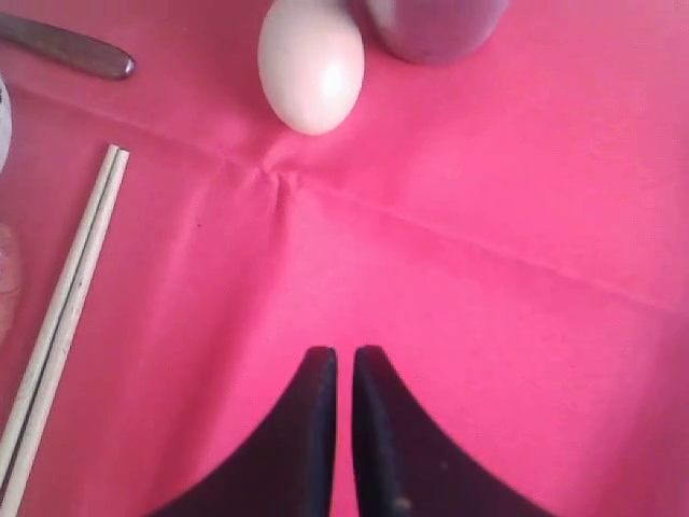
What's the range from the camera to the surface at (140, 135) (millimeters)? about 244 millimeters
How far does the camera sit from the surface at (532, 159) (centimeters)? about 22.0 centimeters
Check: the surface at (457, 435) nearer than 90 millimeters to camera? nope
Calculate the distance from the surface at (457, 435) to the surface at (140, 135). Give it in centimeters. about 19.1 centimeters
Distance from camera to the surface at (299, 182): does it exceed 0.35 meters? nope
